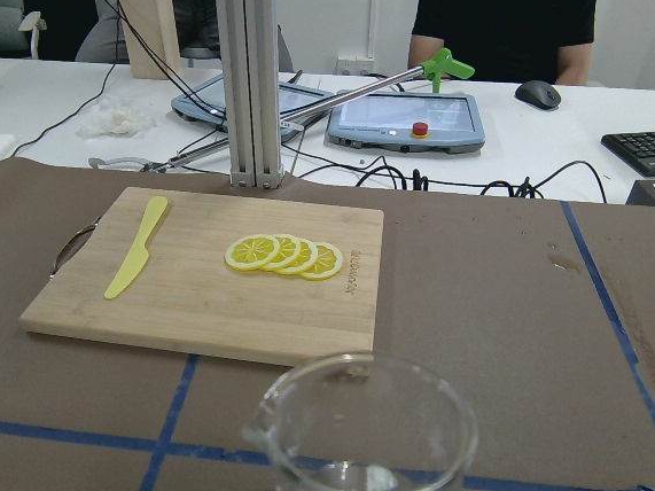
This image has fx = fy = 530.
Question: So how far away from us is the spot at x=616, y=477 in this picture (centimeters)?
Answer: 40.4 cm

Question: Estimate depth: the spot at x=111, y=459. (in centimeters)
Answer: 40.4 cm

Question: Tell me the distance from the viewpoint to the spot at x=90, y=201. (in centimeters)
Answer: 67.5 cm

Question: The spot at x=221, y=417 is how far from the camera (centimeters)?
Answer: 43.5 cm

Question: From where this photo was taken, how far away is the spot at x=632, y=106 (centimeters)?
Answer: 119.8 cm

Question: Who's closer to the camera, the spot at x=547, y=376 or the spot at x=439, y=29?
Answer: the spot at x=547, y=376

